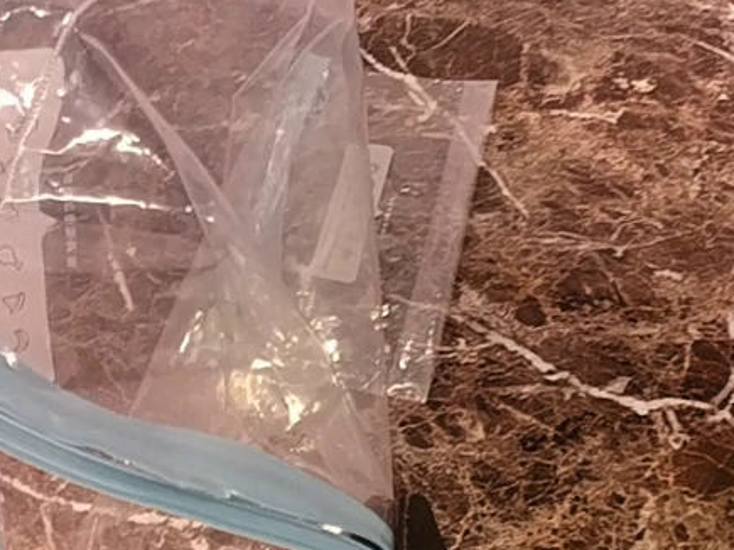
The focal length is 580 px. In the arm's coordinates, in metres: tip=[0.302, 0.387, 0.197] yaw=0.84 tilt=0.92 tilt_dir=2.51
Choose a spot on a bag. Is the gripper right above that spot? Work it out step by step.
Bag: pixel (130, 358)
Going straight down, the gripper lands at: (449, 505)
Offset right in the image ≈ -0.186 m
Offset up in the image ≈ 0.077 m
Image right, in the arm's axes = (cos(yaw), sin(yaw)) = (cos(0.84), sin(0.84)) = (0.667, 0.745)
Image up, in the arm's axes = (-sin(yaw), cos(yaw)) = (-0.745, 0.667)
Move = offset right · image right + offset up · image up = -0.186 · (0.667, 0.745) + 0.077 · (-0.745, 0.667) = (-0.181, -0.087) m
New position = tip + move = (0.302, 0.387) + (-0.181, -0.087) = (0.121, 0.300) m
Length of the move = √((-0.181)² + (-0.087)²) = 0.201 m
Lined up (within 0.02 m)? 0.201 ≥ 0.02, so no
